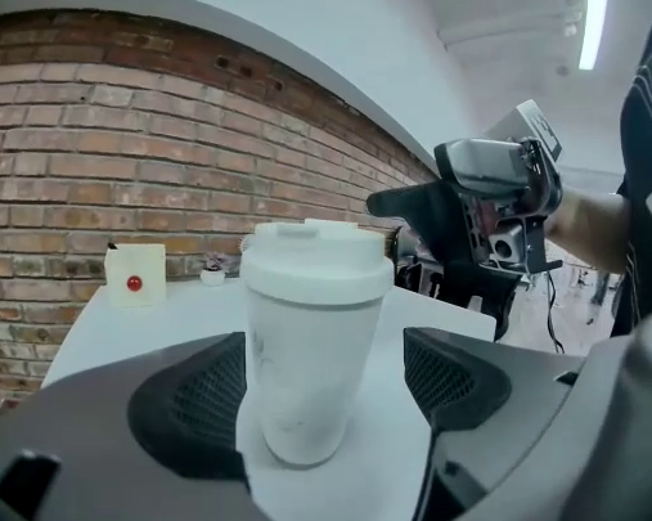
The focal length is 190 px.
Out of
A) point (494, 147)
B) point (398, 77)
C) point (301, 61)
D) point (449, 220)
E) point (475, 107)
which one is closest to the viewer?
point (494, 147)

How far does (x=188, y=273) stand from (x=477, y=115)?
3.416m

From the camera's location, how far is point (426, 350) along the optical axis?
7.2cm

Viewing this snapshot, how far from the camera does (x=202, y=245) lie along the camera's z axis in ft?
1.552

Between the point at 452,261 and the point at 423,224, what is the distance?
4.9cm

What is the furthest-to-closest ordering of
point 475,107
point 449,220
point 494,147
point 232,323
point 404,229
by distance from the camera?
point 475,107
point 404,229
point 232,323
point 449,220
point 494,147

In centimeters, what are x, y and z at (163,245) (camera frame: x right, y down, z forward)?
(-37.2, -2.7, 37.1)

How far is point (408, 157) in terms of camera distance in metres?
1.079

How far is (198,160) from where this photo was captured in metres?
0.409

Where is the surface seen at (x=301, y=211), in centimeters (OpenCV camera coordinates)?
(-8.6, -17.1, 66.1)

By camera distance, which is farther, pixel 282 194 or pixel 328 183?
pixel 328 183

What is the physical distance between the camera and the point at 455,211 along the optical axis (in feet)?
0.562

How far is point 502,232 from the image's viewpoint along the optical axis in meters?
0.133

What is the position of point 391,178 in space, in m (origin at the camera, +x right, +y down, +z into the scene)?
(0.368, -0.455, 0.990)

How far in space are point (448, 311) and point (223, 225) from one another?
64.6 centimetres

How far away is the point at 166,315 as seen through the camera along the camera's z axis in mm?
299

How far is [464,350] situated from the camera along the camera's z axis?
0.184ft

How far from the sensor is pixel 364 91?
21.16 inches

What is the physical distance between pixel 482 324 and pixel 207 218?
74.2 cm

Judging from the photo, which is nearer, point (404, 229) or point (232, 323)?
point (232, 323)

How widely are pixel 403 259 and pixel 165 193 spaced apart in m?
1.242

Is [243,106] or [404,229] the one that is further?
[404,229]

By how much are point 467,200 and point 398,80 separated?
3.024 feet
